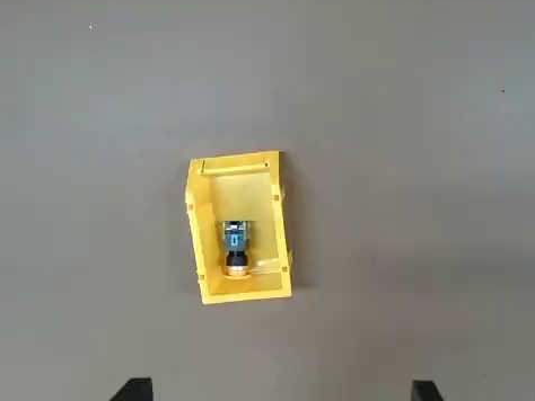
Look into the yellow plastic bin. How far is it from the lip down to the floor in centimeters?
7.7
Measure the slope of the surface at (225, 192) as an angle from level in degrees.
1
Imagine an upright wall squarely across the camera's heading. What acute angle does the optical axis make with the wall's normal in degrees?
81
